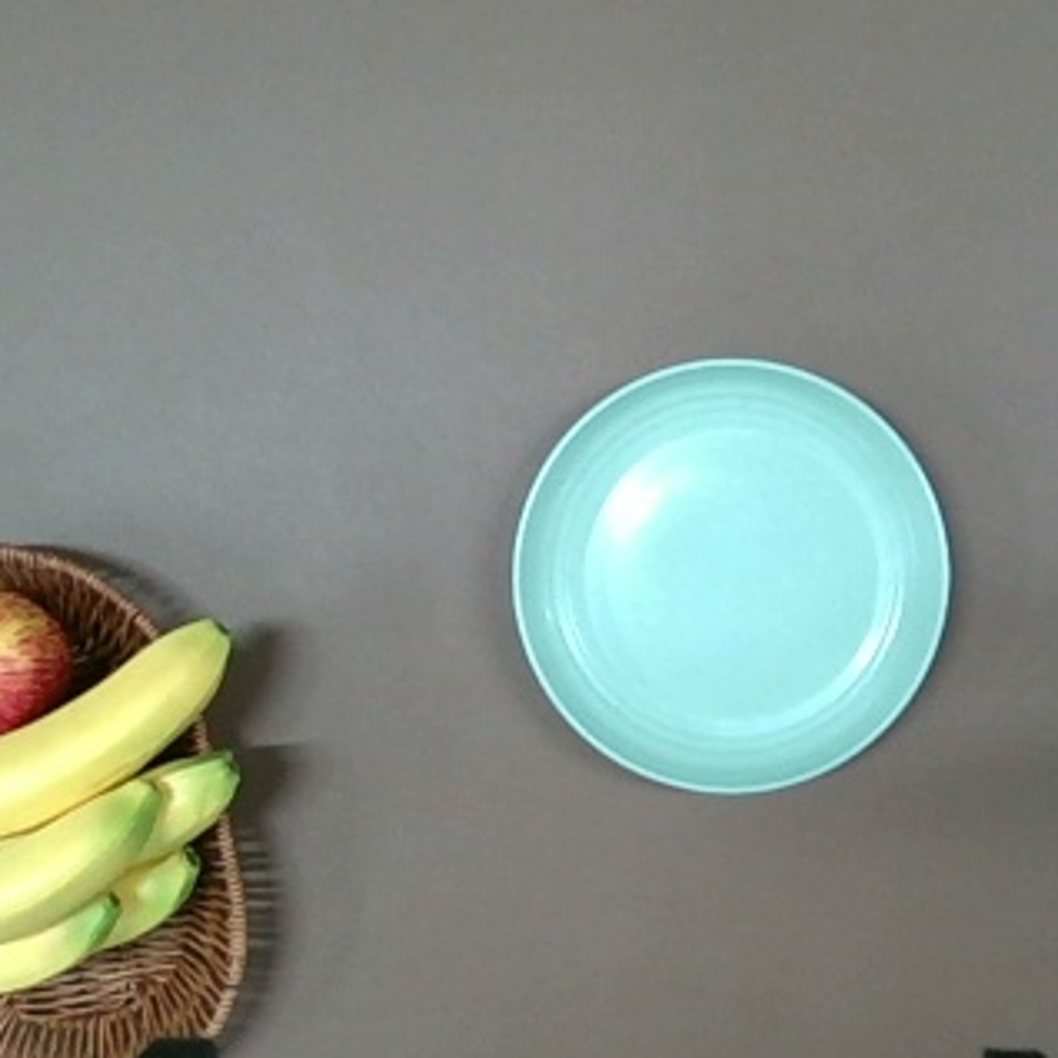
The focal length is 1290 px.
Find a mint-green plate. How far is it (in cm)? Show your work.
Position in the image: (733, 573)
Opposite edges: (730, 360), (730, 793)
Size in the image = 793 - 360 = 433 px
Actual size ~ 19.8 cm
Depth = focal length * actual size / size in the image = 1290 * 19.8 / 433 = 59.0 cm
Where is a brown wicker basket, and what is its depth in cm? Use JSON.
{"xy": [24, 1056], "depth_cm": 62.7}
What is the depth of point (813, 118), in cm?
59.0
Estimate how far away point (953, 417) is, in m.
0.60
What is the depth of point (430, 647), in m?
0.62
